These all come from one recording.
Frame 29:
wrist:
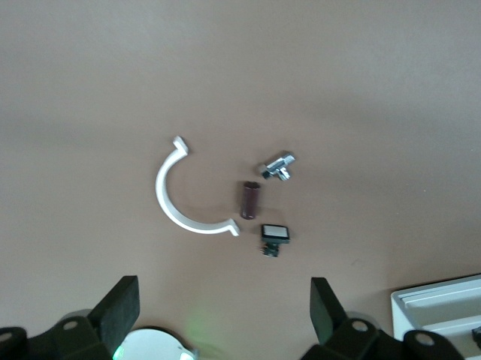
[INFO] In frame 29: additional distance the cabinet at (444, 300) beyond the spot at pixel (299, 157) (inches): 3.5
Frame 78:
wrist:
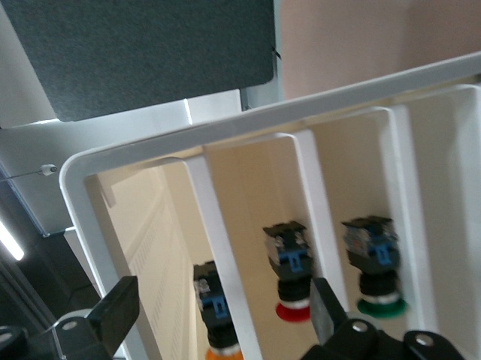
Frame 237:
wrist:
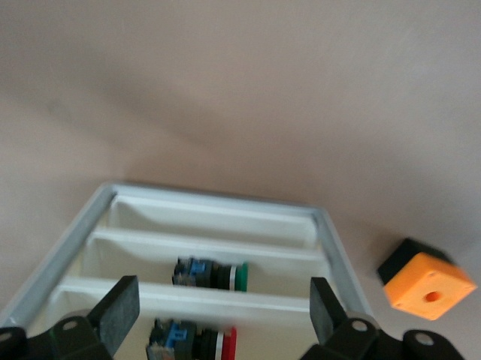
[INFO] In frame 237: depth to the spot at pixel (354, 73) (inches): 12.0
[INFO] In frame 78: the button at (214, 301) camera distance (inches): 8.3
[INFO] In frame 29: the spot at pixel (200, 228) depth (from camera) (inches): 20.8
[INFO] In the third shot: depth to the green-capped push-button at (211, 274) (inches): 12.1
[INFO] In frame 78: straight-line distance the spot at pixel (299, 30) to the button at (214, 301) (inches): 18.3
